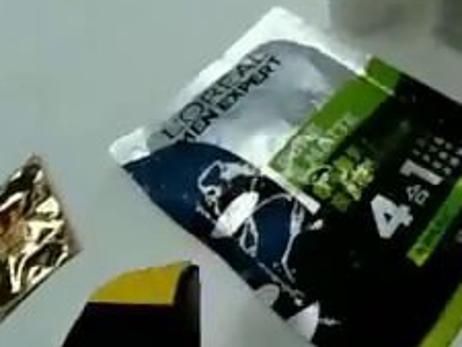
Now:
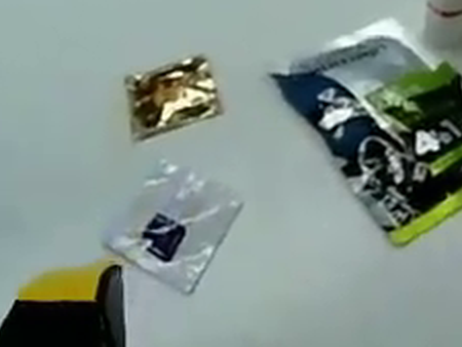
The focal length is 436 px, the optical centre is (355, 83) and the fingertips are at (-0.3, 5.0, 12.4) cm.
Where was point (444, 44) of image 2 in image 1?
[365, 25]
